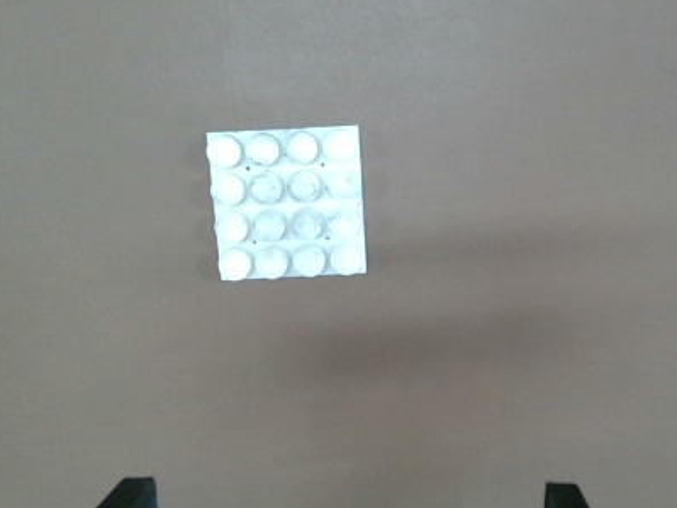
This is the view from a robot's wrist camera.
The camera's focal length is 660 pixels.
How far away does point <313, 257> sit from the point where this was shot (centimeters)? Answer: approx. 56.8 centimetres
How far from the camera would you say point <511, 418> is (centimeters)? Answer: approx. 60.3 centimetres
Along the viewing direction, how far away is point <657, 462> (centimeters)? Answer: approx. 60.3 centimetres
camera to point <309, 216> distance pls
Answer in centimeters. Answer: approx. 55.9 centimetres
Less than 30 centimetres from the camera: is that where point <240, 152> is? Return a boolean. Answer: false
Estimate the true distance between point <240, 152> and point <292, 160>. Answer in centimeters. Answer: approx. 4.4 centimetres
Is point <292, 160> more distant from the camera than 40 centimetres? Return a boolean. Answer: true
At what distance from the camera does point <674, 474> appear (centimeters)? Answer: approx. 60.4 centimetres
